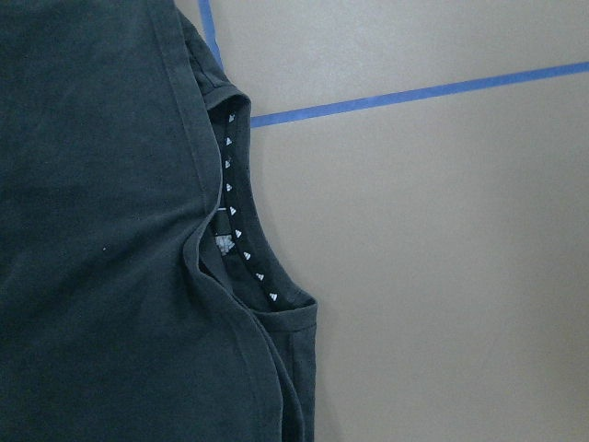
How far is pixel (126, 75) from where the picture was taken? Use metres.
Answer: 0.352
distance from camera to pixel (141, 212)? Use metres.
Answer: 0.327
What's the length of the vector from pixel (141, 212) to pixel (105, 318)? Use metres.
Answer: 0.082
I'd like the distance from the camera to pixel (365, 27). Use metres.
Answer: 0.394
